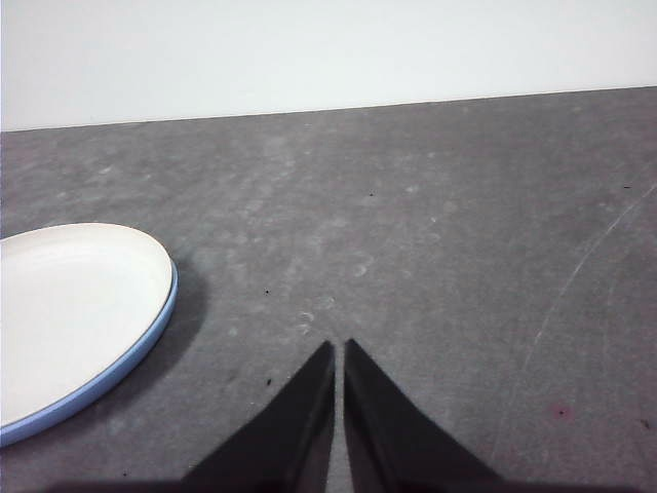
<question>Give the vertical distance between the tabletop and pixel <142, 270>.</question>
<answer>~1.7 centimetres</answer>
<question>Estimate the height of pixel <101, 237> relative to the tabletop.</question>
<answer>~3.2 centimetres</answer>
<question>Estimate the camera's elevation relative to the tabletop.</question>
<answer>~21.1 centimetres</answer>
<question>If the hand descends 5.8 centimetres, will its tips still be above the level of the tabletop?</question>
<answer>yes</answer>
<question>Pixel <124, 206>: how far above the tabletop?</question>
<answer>~0.0 centimetres</answer>
